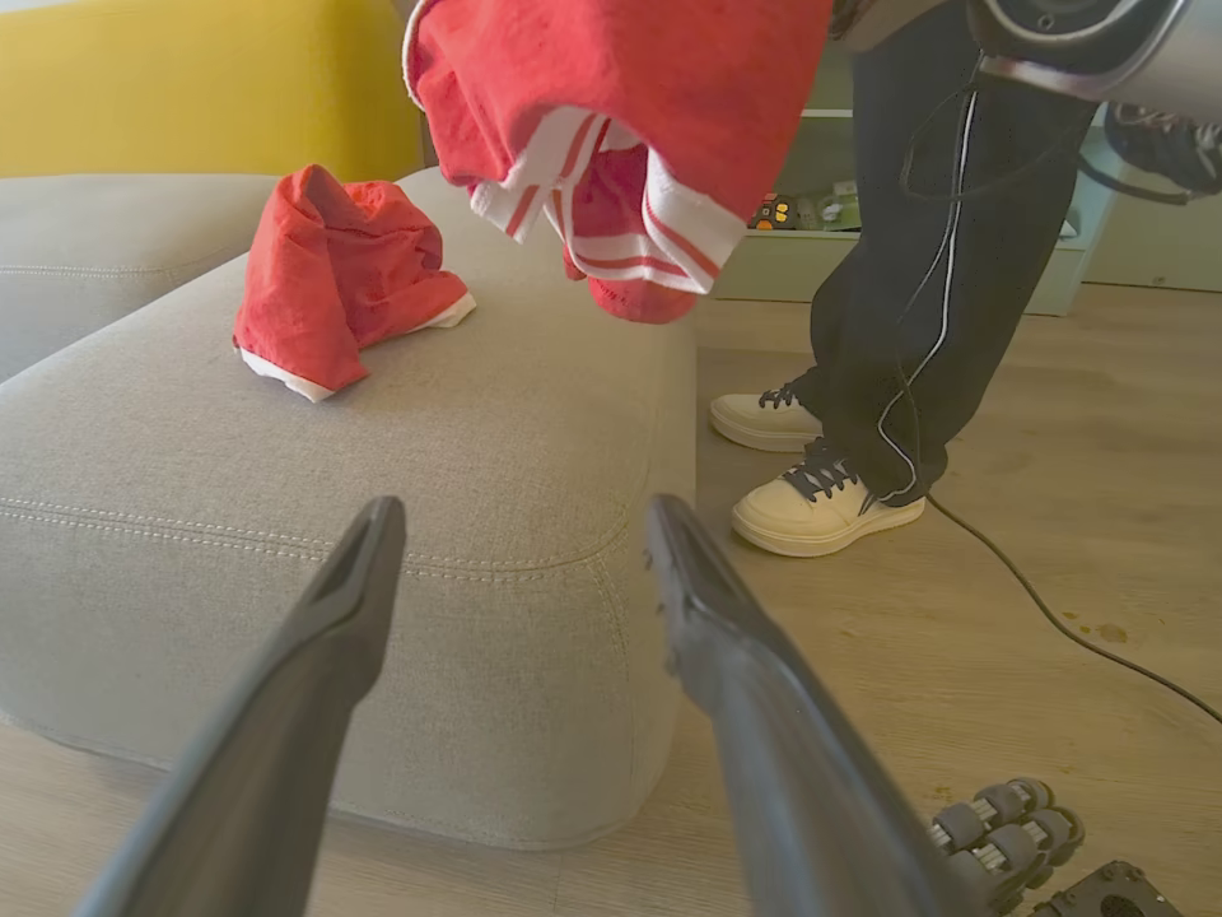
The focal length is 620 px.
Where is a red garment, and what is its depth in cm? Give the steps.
Position in the image: (351, 288)
Opposite edges: (235, 329), (426, 217)
Size in the image = sqrt((426 - 235)**2 + (329 - 217)**2) = 221 px
Actual size ~ 15.4 cm
Depth = focal length * actual size / size in the image = 620 * 15.4 / 221 = 43.2 cm
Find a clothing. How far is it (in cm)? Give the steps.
Position in the image: (929, 288)
Opposite edges: (869, 488), (970, 98)
Size in the image = sqrt((970 - 869)**2 + (488 - 98)**2) = 403 px
Actual size ~ 43.8 cm
Depth = focal length * actual size / size in the image = 620 * 43.8 / 403 = 67.4 cm
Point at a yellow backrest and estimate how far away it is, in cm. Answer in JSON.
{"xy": [92, 84], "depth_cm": 114.2}
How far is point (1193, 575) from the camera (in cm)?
75.9
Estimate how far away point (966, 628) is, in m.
0.709
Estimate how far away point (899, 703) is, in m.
0.631
